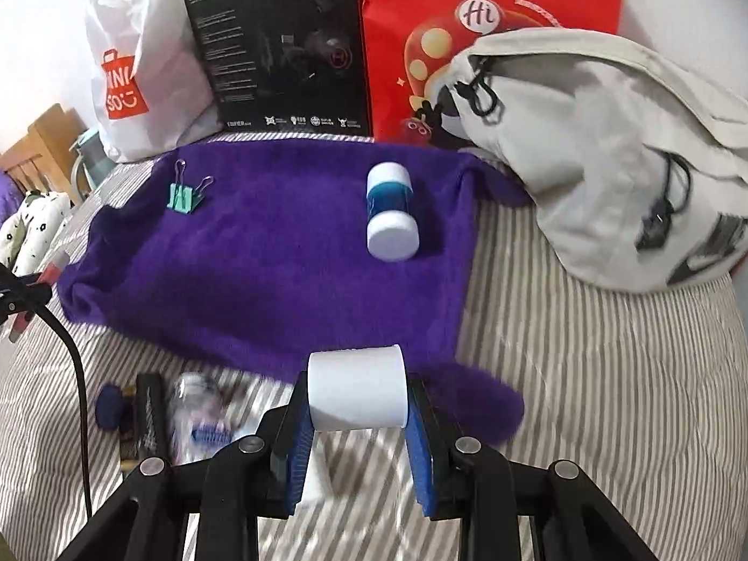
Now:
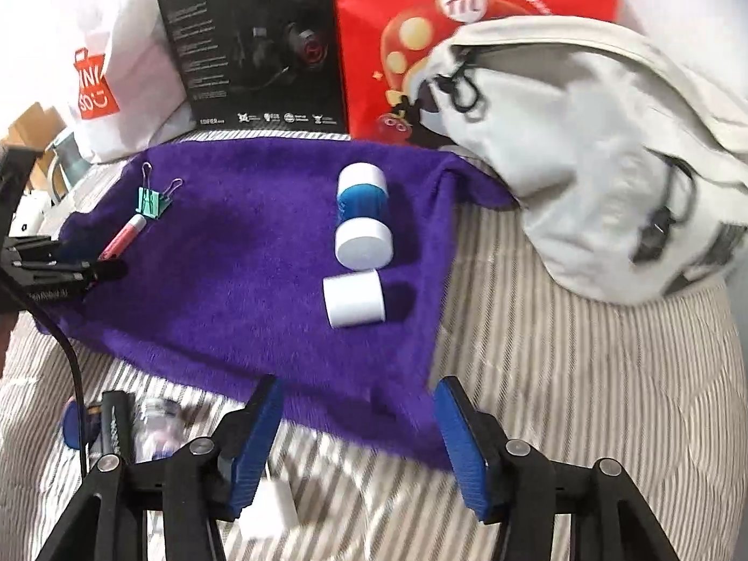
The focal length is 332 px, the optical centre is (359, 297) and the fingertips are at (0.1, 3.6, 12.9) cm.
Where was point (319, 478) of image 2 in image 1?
[353, 450]
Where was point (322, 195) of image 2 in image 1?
[351, 192]
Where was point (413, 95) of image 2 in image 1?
[433, 100]
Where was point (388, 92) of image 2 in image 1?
[410, 98]
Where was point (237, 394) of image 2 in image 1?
[274, 372]
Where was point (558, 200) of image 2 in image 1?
[568, 195]
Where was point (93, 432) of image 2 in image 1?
[126, 412]
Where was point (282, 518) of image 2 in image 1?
[317, 488]
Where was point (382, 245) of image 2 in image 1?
[410, 237]
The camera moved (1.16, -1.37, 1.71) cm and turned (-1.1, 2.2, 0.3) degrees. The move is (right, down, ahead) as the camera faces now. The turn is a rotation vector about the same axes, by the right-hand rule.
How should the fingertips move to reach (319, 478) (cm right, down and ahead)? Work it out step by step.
In image 1: (353, 450)
Lens distortion: too large to triangulate
Depth ≈ 15.8 cm
Right of the camera ≈ -2.2 cm
Down from the camera ≈ 9.7 cm
From the fingertips = (right, down, depth) - fingertips = (-2.2, 9.7, 15.8) - (0.1, 3.6, 12.9) = (-2.3, 6.1, 2.9) cm
Between the fingers? no
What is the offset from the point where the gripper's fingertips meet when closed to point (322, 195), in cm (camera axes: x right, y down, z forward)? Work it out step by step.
In image 1: (351, 192)
Lens distortion: small
Corrected for the turn = (351, 192) rotated by (1.1, -2.2, -0.3) degrees = (338, 185)
Shift in x = 338 - 322 = 16 px
Pixels from centre = 338 - 359 = -21 px
Depth = (focal length · move right - pixels from centre · move ahead) / shift = (332 · 1.16 - (-21) · 1.71) / 16 = (385.12 - (-35.91)) / 16 = 421.03 / 16 = 26.3 cm
Right of the camera ≈ -3.1 cm
Down from the camera ≈ -8.3 cm
From the fingertips = (right, down, depth) - fingertips = (-3.1, -8.3, 26.3) - (0.1, 3.6, 12.9) = (-3.2, -11.9, 13.4) cm
Between the fingers? no
